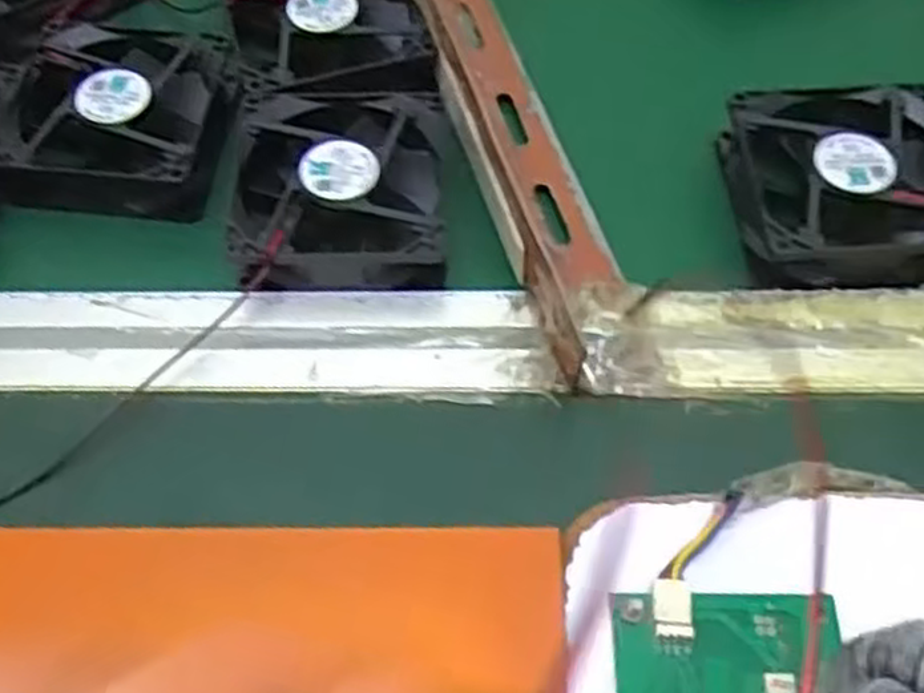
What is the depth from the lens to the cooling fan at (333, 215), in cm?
38.1
